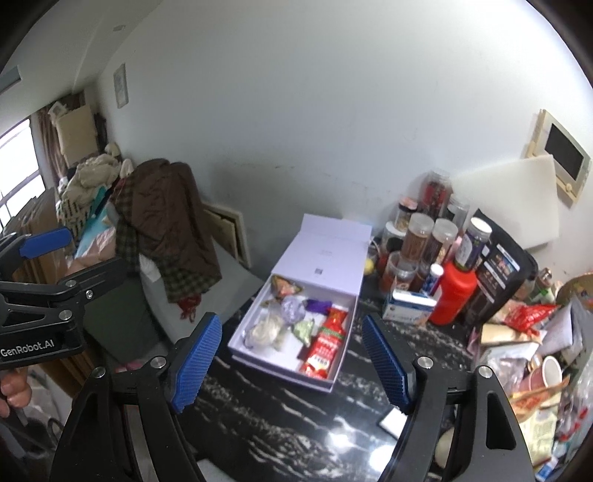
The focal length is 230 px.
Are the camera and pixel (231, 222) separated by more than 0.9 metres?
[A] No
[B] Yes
B
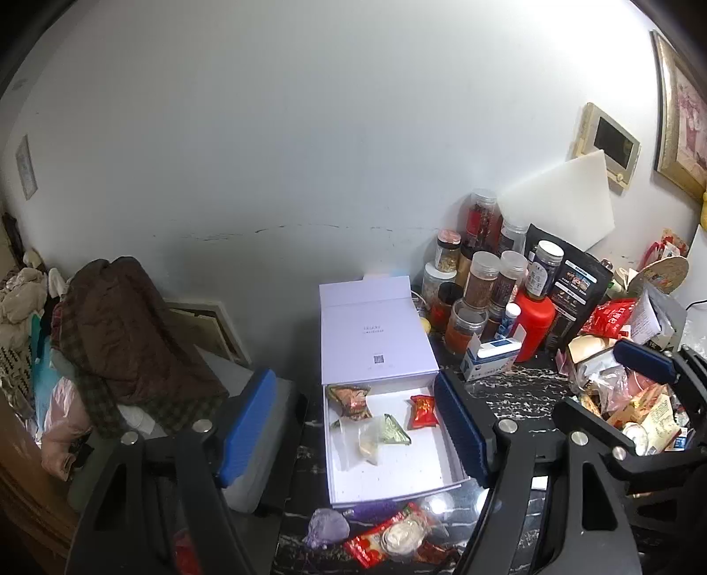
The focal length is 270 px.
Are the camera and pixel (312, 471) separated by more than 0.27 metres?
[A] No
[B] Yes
B
